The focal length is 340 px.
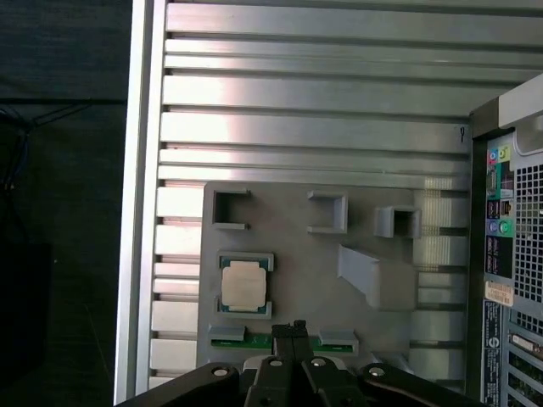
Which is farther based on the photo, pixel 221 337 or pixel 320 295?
pixel 320 295

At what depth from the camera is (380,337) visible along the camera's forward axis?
343 mm

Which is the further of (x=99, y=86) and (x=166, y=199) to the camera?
(x=99, y=86)

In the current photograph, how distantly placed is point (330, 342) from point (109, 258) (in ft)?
3.60

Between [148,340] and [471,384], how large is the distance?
0.33 meters

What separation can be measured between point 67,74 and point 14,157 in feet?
1.18

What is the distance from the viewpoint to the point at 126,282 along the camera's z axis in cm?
35.2

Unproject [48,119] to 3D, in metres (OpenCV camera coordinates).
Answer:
(-0.751, -0.299, 1.132)

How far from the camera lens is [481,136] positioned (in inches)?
12.92

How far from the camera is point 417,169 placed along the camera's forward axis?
355 mm

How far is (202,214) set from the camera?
35.3 cm

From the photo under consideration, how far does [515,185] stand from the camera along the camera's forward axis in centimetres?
29.8

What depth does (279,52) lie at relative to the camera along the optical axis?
0.36 meters

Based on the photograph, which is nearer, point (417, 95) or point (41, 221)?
point (417, 95)

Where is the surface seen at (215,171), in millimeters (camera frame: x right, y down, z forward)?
(-58, -37, 357)

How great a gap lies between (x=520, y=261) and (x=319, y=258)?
0.18 meters

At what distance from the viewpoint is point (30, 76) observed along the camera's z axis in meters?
1.24
